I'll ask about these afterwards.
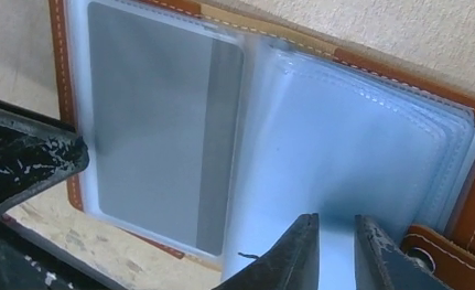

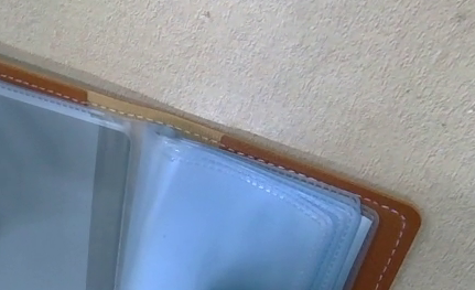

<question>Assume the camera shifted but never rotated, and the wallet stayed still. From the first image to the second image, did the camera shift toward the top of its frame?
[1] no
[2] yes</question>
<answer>2</answer>
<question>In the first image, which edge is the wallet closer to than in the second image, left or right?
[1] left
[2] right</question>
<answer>2</answer>
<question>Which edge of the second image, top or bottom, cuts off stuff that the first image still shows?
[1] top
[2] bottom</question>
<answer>2</answer>
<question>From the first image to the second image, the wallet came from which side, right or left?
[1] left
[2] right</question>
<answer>2</answer>
